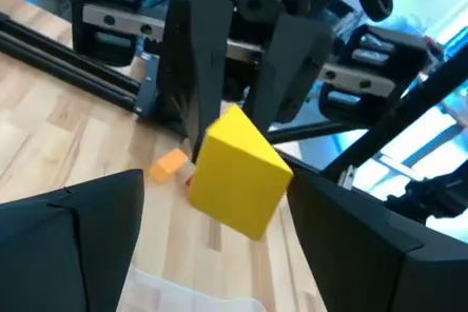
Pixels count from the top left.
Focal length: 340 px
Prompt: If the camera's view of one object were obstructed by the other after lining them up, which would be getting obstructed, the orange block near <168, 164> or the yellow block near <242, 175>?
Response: the orange block

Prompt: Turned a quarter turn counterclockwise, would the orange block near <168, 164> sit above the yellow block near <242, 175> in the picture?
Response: no

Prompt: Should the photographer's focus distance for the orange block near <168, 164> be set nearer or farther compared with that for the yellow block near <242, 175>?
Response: farther

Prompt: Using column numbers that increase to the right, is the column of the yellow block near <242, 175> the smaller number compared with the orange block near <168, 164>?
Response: no

